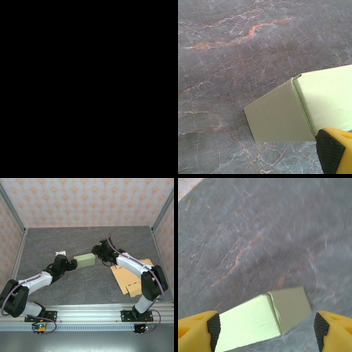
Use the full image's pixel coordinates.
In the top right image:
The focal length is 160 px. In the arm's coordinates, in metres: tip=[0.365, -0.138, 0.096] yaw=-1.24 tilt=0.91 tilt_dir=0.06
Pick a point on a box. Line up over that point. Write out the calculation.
Box: pixel (326, 104)
Spot straight below the gripper: (218, 140)
Error right in the picture ≈ 0.053 m
Error up in the picture ≈ 0.019 m
Picture right, in the arm's axes = (cos(yaw), sin(yaw)) = (cos(-1.24), sin(-1.24)) = (0.325, -0.946)
Picture up, in the arm's axes = (-sin(yaw), cos(yaw)) = (0.946, 0.325)
Move = error right × picture right + error up × picture up = 0.053 × (0.325, -0.946) + 0.019 × (0.946, 0.325) = (0.035, -0.044) m
New position = tip + move = (0.365, -0.138) + (0.035, -0.044) = (0.400, -0.182) m
Length of the move = √(0.035² + (-0.044)²) = 0.056 m
Lined up before moving (within 0.02 m)? 0.056 ≥ 0.02, so no
